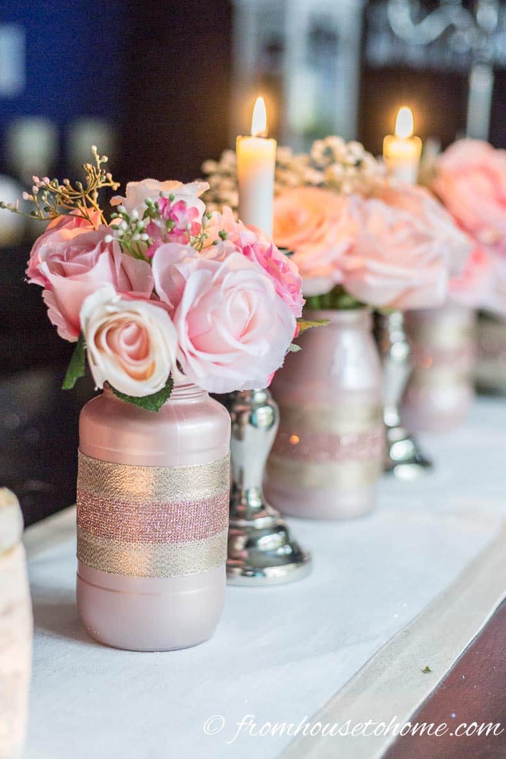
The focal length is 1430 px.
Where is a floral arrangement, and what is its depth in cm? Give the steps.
Location: (356, 230)
Edge pixels: (222, 157), (456, 276)
Size in the image = sqrt((456 - 222)^2 + (276 - 157)^2) = 263 px
Real size: about 20.3 cm
Depth = focal length * real size / size in the image = 1430 * 20.3 / 263 = 110.4 cm
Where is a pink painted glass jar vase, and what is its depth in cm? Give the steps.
Location: (152, 519)
Edge pixels: (145, 649), (175, 387)
Size in the image = sqrt((175 - 145)^2 + (649 - 387)^2) = 264 px
Real size: about 15.8 cm
Depth = focal length * real size / size in the image = 1430 * 15.8 / 264 = 85.6 cm
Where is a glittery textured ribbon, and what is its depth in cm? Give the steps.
Location: (152, 517)
Edge pixels: (77, 515), (227, 518)
Size in the image = sqrt((227 - 77)^2 + (518 - 515)^2) = 150 px
Real size: about 9.0 cm
Depth = focal length * real size / size in the image = 1430 * 9.0 / 150 = 85.8 cm
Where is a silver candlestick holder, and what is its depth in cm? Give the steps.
Location: (249, 505)
Edge pixels: (247, 391), (265, 584)
Size in the image = sqrt((265 - 247)^2 + (584 - 391)^2) = 194 px
Real size: about 13.7 cm
Depth = focal length * real size / size in the image = 1430 * 13.7 / 194 = 101.0 cm
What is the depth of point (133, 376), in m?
0.79
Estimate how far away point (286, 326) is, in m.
0.83
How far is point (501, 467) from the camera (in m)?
1.30
